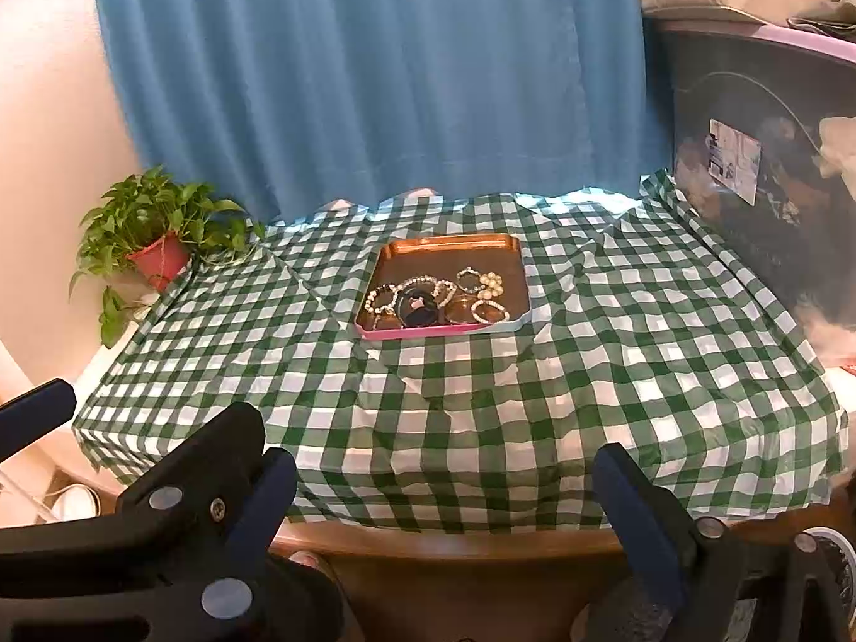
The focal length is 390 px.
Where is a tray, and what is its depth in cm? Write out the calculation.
Location: (441, 256)
Edges: (364, 291), (525, 280)
Span in the image = sqrt((525 - 364)^2 + (291 - 280)^2) = 161 px
Actual span: about 26.4 cm
Depth = focal length * actual span / span in the image = 390 * 26.4 / 161 = 64.0 cm
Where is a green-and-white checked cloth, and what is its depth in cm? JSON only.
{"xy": [651, 344], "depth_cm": 46.1}
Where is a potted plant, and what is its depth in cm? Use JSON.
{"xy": [150, 222], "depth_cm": 65.5}
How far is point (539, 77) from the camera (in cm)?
60.9
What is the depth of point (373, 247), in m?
0.732
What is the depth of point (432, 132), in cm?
73.9
